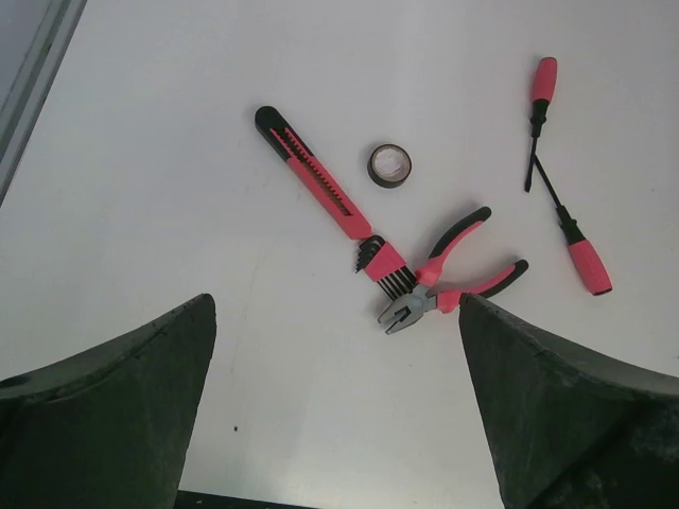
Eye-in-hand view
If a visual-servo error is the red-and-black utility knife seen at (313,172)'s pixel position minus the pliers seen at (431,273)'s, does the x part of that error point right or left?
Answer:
Left
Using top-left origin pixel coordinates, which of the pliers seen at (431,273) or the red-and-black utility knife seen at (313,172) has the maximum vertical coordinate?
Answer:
The pliers
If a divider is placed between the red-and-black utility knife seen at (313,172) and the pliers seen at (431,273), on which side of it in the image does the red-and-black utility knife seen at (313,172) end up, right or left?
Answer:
Left
